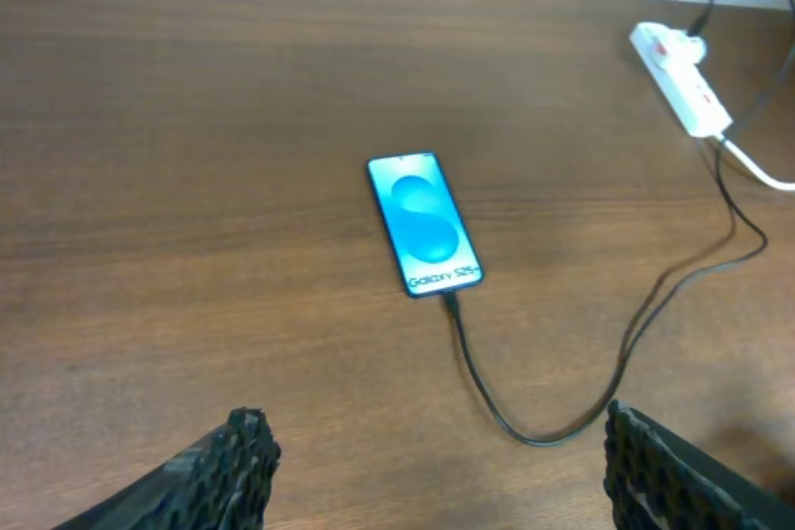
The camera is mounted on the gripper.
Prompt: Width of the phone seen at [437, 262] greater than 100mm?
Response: no

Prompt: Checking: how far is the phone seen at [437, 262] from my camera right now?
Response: 18in

